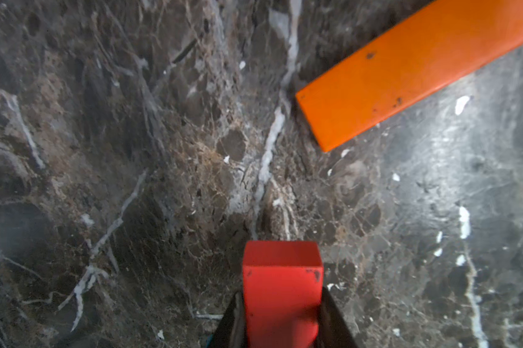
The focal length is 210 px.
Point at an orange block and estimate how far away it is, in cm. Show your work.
Location: (419, 74)
Endpoints: (403, 20), (440, 88)
Size in the image = √((440 − 403)² + (88 − 20)²) = 77 px
True size ≈ 2.9 cm
Depth = focal length × true size ÷ size in the image = 210 × 2.9 ÷ 77 = 7.9 cm
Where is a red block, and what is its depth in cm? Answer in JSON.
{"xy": [281, 288], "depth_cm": 7.7}
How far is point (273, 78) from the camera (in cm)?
10.3
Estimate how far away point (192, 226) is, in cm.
13.4
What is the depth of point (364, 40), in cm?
9.4
